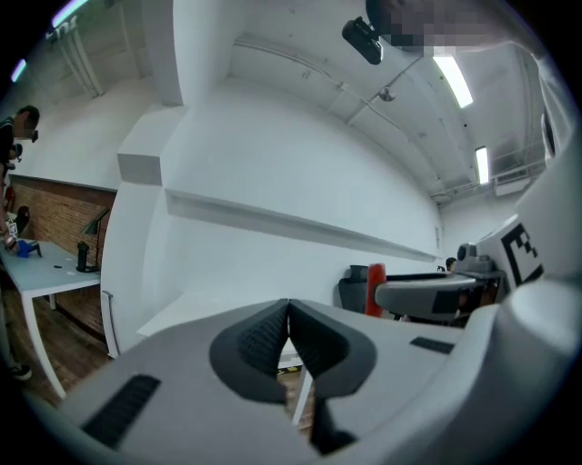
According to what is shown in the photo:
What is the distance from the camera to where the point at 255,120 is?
3.312 feet

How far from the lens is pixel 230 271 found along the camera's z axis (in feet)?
3.09

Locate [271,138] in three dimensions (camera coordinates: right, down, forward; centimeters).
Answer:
(-16.4, -81.0, 104.1)

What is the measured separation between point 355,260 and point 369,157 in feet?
4.50

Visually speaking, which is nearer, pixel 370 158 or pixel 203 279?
pixel 203 279

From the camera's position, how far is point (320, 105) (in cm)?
136.4

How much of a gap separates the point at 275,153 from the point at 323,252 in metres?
0.95

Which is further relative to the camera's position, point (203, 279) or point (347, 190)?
point (347, 190)

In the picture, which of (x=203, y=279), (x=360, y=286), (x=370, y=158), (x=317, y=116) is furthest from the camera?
(x=370, y=158)

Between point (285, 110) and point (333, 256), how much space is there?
1.59 metres

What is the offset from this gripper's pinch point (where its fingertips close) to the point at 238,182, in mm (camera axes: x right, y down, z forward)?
(-370, -406, 785)

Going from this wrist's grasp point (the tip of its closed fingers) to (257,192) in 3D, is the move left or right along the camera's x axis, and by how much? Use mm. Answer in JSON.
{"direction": "left", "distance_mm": 239}

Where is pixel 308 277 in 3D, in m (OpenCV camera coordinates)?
(0.159, 0.396, 1.158)

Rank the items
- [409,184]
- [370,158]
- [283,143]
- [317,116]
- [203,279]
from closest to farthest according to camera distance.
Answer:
[203,279] → [283,143] → [317,116] → [370,158] → [409,184]

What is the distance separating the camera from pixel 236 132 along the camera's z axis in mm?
933

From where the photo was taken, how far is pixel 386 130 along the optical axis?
4.855 ft

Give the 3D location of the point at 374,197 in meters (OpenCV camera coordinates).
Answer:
(0.976, -0.407, 1.432)

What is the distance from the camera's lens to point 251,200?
2.994 ft

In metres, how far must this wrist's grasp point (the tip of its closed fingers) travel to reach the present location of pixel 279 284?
1.02

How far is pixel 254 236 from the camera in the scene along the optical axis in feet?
3.41

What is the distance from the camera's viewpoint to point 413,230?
175.8cm

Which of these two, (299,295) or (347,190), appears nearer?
(299,295)

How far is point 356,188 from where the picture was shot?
1.33m

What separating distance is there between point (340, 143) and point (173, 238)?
1.88 meters

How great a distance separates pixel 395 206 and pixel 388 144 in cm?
108.5

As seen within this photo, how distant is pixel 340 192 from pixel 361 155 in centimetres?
77.2

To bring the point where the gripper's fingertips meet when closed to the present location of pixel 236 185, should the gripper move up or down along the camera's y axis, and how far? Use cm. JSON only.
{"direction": "up", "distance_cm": 37.7}
